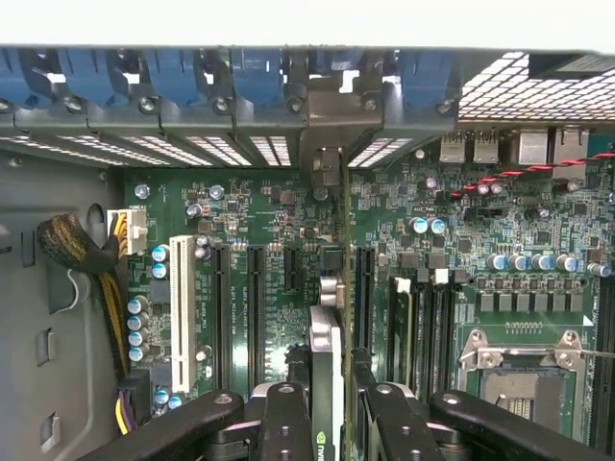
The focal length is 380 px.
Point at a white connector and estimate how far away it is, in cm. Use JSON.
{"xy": [182, 297], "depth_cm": 20.3}
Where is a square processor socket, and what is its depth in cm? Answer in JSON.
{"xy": [525, 371], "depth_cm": 21.9}
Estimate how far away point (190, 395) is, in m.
0.219
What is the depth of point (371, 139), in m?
0.124
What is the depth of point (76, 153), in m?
0.146
